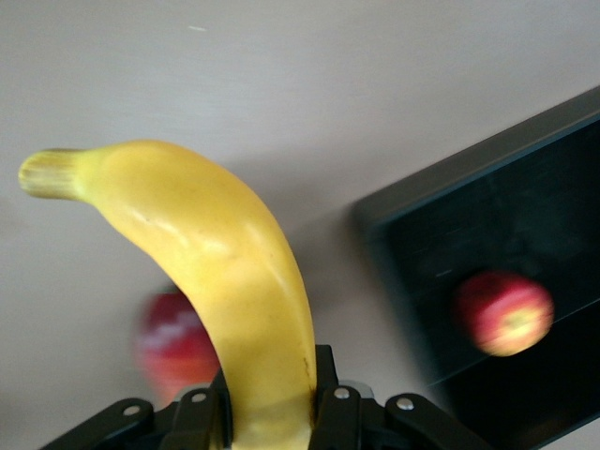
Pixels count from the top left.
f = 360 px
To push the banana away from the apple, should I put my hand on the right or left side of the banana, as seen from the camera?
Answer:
Right
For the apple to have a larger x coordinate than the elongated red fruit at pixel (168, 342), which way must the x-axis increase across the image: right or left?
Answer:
Right
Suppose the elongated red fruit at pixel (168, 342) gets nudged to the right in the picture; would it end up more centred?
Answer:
Yes
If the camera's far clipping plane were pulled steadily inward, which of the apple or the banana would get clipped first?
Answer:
The apple
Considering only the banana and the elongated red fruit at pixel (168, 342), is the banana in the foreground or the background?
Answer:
The foreground
